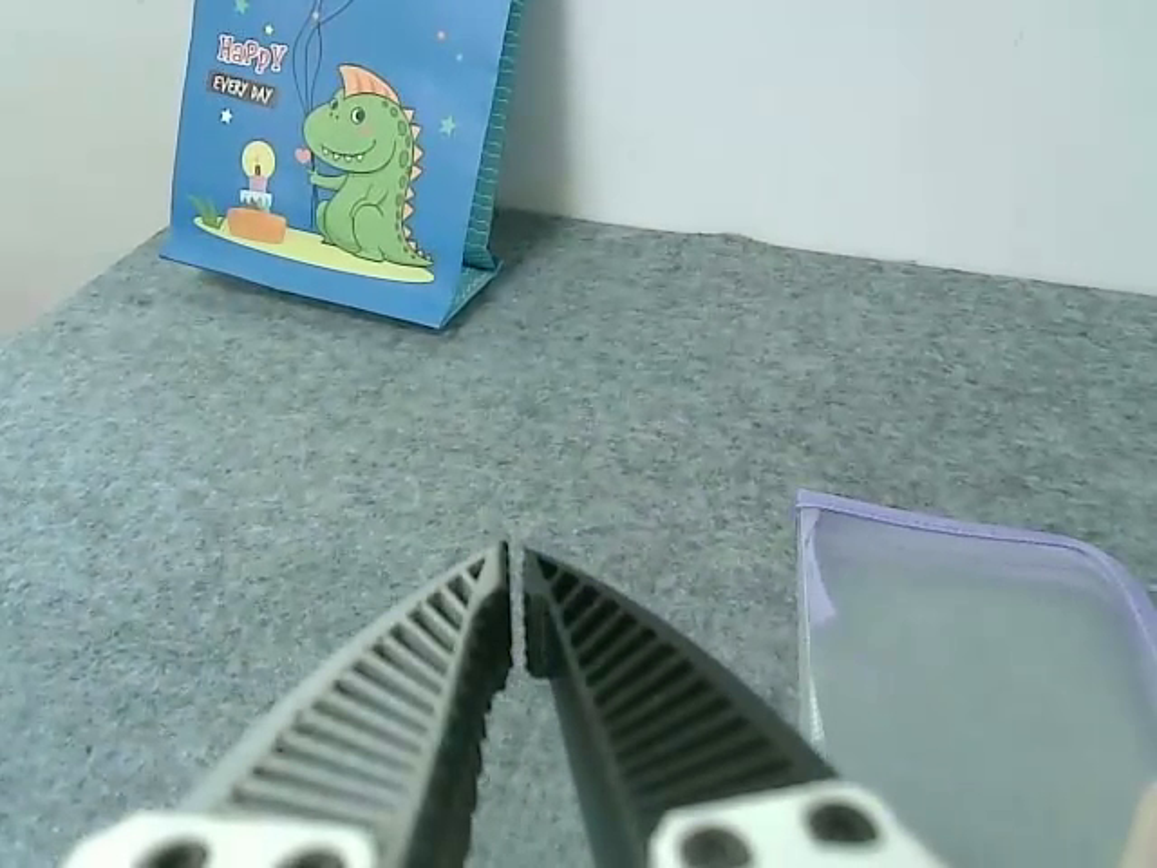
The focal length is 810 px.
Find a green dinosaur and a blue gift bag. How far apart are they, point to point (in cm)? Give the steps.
Green dinosaur: at (373, 156), depth ≈ 44.6 cm
Blue gift bag: at (452, 109), depth ≈ 43.2 cm
Difference in the image plane ≈ 5.0 cm
Depth difference = 44.6 − 43.2 = 1.4 cm
Straight-line distance = √(difference in the image plane² + depth difference²) = √(5.0² + 1.4²) = 5.2 cm
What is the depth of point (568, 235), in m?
0.53
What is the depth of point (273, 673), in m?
0.30
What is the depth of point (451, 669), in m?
0.10
